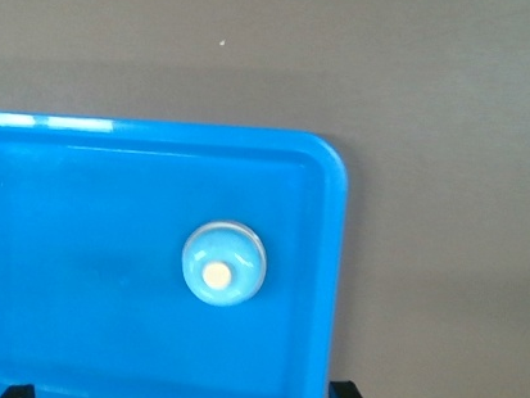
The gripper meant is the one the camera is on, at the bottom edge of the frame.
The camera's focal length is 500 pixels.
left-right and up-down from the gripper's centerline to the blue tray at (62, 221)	left: 4.5 inches, up: 0.9 inches
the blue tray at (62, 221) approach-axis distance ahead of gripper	10.0 inches
